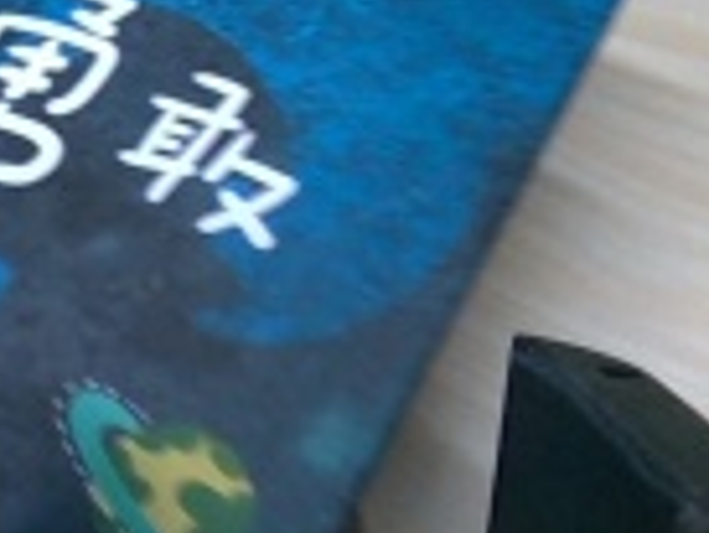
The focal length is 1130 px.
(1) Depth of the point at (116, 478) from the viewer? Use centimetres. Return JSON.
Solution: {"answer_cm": 9.2}
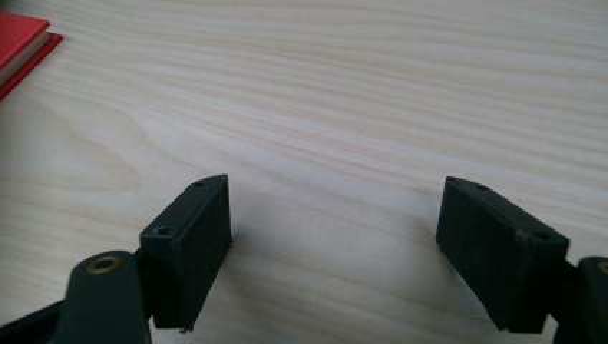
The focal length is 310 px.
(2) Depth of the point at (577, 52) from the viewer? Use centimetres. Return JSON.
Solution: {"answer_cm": 15.1}
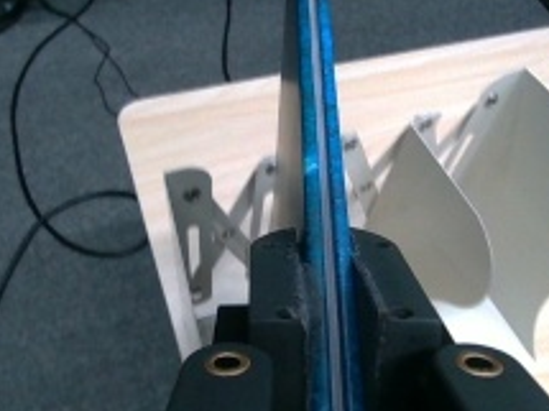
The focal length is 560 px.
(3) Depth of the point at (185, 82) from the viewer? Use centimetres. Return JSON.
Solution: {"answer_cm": 146.4}
